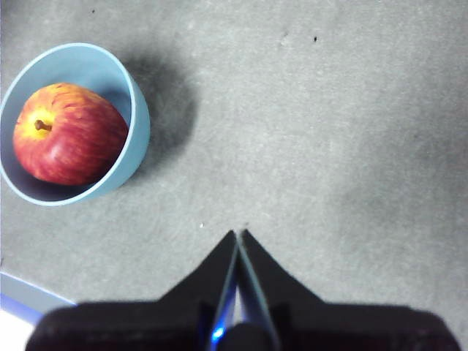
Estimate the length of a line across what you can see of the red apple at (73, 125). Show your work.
Physical span ≈ 7.1 cm
Opposite edges: (46, 180), (91, 90)
Span in pixels = √((91 − 46)² + (180 − 90)²) = 101 px
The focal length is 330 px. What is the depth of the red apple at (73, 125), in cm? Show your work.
Depth = focal length × physical span / span in pixels = 330 × 7.1 / 101 = 23.2 cm
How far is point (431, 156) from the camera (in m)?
0.223
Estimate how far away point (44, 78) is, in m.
0.262
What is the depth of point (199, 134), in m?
0.268
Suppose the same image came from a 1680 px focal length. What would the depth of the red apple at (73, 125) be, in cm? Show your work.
Depth = focal length × physical span / span in pixels = 1680 × 7.1 / 101 = 118.1 cm
